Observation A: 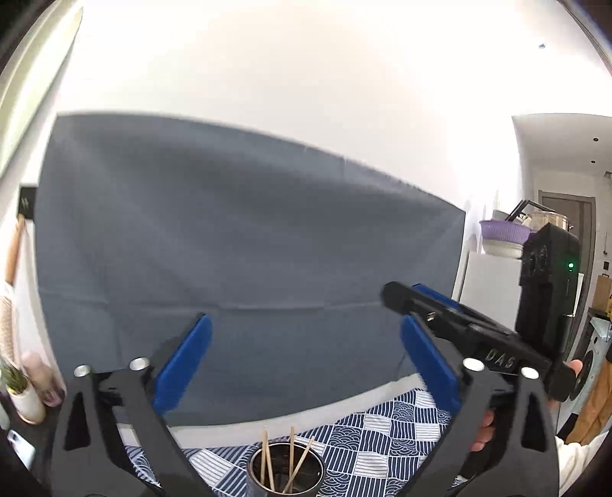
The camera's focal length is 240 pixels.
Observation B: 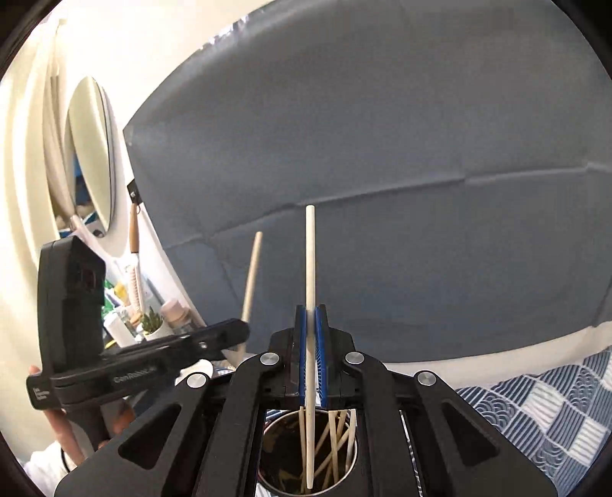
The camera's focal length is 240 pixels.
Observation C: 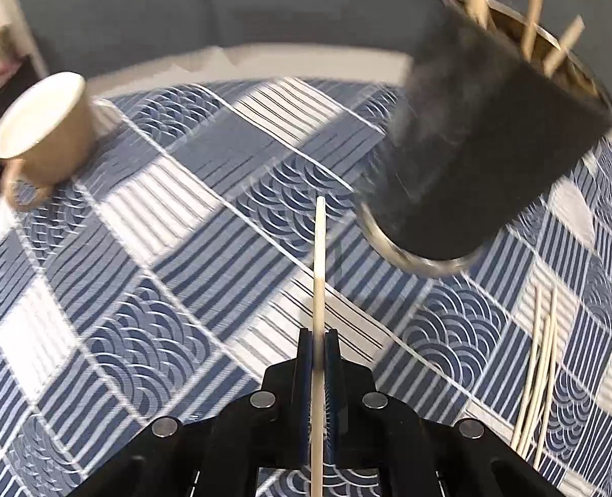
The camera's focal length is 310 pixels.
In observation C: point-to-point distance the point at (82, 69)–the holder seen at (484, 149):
43.5 cm
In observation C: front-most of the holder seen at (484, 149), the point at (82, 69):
the holder seen at (484, 149)
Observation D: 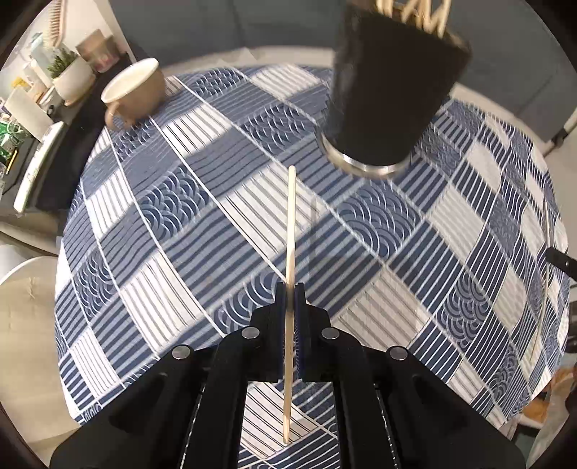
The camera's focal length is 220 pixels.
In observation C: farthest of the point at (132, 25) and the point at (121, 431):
the point at (132, 25)
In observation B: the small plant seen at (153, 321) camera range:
48.8 cm
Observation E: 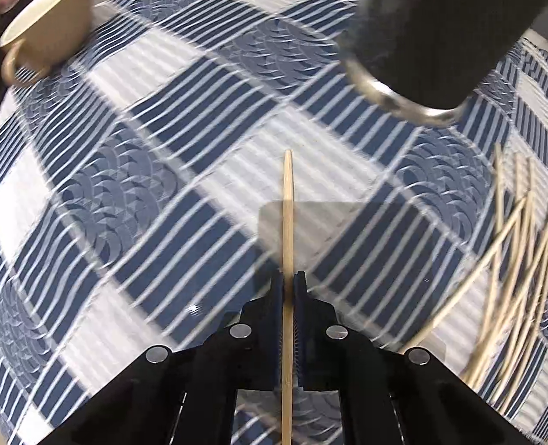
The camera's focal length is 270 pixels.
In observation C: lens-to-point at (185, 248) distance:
20.6 cm
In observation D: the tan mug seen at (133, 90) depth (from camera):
19.1 cm
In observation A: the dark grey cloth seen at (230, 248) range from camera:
37.1 cm
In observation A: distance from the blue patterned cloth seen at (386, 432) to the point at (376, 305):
34.7 cm
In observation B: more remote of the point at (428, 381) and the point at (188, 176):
the point at (188, 176)
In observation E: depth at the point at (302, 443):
10.3 cm
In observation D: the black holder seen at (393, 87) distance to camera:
11.5 cm
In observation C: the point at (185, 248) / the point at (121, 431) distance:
13.5 cm
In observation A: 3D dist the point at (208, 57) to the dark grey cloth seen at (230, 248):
35.5 cm
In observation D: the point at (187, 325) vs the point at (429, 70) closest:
the point at (429, 70)
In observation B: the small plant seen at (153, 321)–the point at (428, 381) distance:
61.2 cm
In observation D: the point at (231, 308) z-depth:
18.1 cm
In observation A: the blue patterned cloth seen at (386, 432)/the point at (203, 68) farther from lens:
the blue patterned cloth seen at (386, 432)
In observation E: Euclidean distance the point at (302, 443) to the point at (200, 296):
9.5 cm
